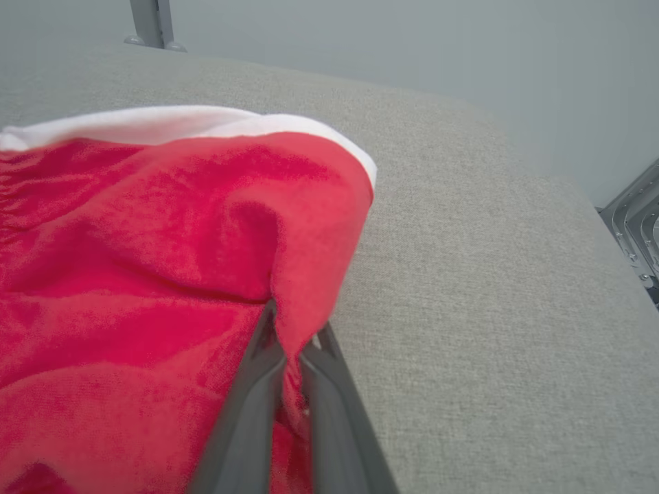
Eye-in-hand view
sensor-to-pixel [502, 165] distance: 276 mm.
depth at pixel [58, 299]: 121 mm.
Euclidean pixel [502, 165]–pixel [58, 299]: 294 mm.
depth of pixel [24, 109]: 191 mm.
distance from camera to pixel [103, 18]: 539 mm.
relative depth pixel [580, 87] wrt pixel [181, 90]: 390 mm.
